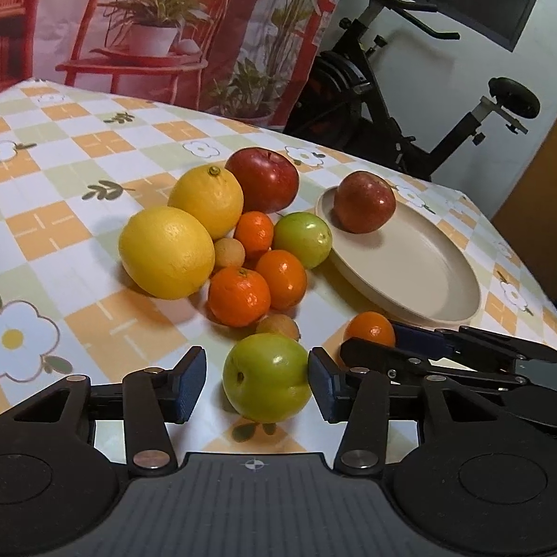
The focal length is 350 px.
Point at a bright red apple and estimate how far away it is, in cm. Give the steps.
Position in the image: (268, 179)
Edges: (252, 147), (278, 210)
Apparent size = √((278 − 252)² + (210 − 147)²) = 68 px
True size ≈ 6.0 cm
Depth = focal length × true size ÷ apparent size = 350 × 6.0 ÷ 68 = 30.9 cm
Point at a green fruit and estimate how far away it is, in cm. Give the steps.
Position in the image: (303, 235)
Edges: (278, 221), (329, 253)
Apparent size = √((329 − 278)² + (253 − 221)²) = 60 px
True size ≈ 4.5 cm
Depth = focal length × true size ÷ apparent size = 350 × 4.5 ÷ 60 = 26.2 cm
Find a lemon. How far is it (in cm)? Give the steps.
Position in the image: (166, 252)
Edges: (134, 215), (199, 288)
Apparent size = √((199 − 134)² + (288 − 215)²) = 98 px
True size ≈ 5.8 cm
Depth = focal length × true size ÷ apparent size = 350 × 5.8 ÷ 98 = 20.7 cm
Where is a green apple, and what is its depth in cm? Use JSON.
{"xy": [266, 386], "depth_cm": 14.8}
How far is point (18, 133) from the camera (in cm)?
30.9
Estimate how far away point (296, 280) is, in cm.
23.7
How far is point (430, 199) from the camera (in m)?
0.529
